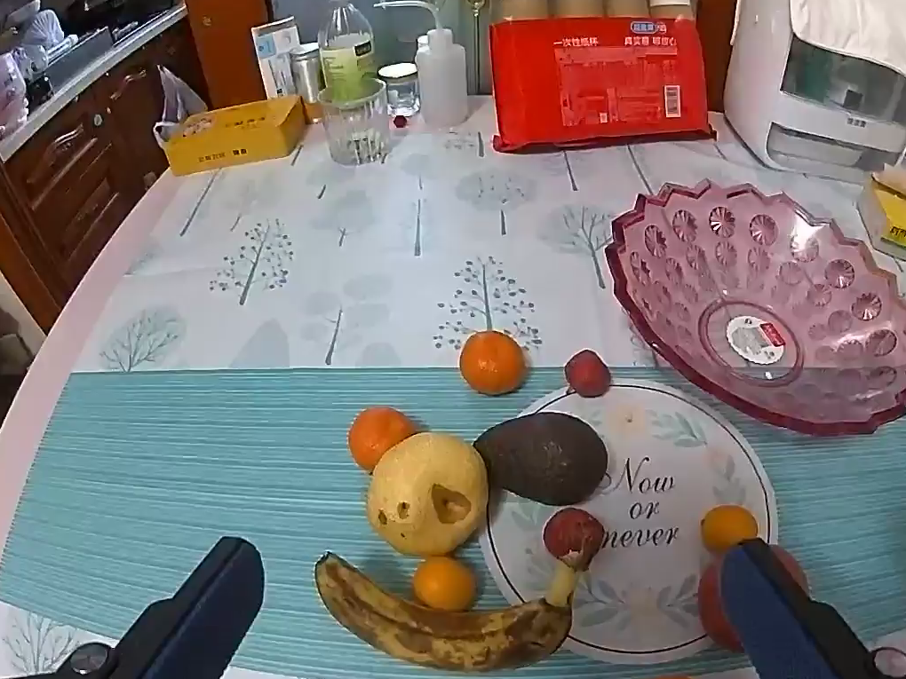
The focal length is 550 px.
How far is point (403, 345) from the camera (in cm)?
42.4
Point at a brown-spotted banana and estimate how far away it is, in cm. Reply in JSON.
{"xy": [505, 638], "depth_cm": 25.4}
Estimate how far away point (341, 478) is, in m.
0.356
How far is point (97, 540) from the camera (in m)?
0.320
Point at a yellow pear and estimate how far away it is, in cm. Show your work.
Location: (426, 501)
Edge pixels: (412, 556), (444, 434)
Apparent span = √((444 − 412)² + (556 − 434)²) = 126 px
Actual span ≈ 7.0 cm
Depth = focal length × actual span / apparent span = 550 × 7.0 / 126 = 30.6 cm
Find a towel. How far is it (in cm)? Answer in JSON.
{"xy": [846, 9], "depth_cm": 39.7}
